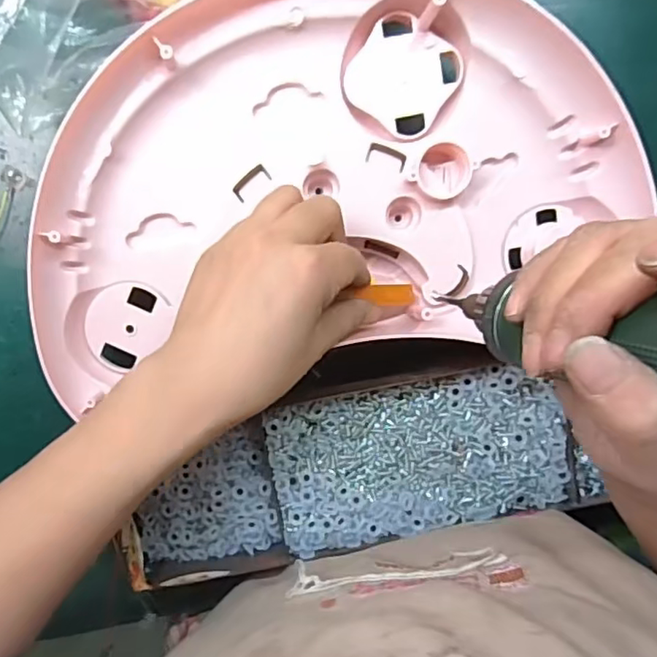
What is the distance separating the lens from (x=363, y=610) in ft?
0.778

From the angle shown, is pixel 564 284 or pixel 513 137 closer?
pixel 564 284

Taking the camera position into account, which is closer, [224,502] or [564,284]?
[564,284]

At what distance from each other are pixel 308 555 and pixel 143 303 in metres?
0.185

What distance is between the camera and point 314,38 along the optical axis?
0.335 metres

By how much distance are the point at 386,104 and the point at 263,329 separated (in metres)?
0.164

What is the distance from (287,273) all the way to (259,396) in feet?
0.193

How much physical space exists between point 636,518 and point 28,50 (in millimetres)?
382

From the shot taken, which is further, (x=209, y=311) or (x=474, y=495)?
(x=474, y=495)

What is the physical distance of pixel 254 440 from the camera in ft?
1.162

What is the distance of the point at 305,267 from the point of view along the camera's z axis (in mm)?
267

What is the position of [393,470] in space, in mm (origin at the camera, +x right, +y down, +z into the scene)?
(39, 90, 364)

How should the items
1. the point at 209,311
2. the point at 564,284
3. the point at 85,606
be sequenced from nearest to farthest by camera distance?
the point at 564,284 < the point at 209,311 < the point at 85,606

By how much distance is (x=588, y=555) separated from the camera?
29.3 cm

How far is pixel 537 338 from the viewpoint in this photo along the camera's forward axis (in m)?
0.209

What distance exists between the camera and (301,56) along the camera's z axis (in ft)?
1.108

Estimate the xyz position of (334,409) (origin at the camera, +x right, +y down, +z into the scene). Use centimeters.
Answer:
(0.2, 5.0, 35.5)

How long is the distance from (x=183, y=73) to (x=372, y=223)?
132 mm

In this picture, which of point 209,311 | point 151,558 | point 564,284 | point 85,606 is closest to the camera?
point 564,284

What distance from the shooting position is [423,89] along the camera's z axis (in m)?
0.348

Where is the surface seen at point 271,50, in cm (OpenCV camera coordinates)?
(-3.4, -15.2, 33.2)

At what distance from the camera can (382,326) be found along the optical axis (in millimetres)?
363
